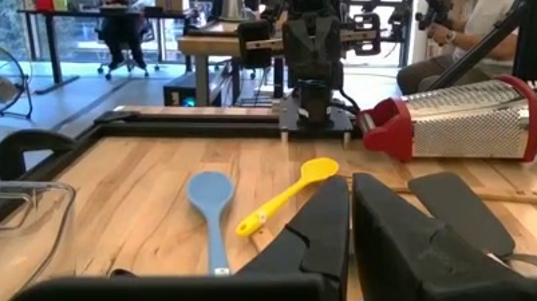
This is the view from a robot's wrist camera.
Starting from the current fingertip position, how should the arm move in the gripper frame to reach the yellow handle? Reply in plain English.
Looks like 2.9 inches to the left, 7.8 inches down and 11.3 inches forward.

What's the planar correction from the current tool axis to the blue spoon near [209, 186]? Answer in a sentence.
The sideways and vertical offset from the gripper's axis to the blue spoon near [209, 186] is 5.4 inches to the left and 7.9 inches down.

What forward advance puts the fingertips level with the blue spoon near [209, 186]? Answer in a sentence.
It's 14.6 inches.

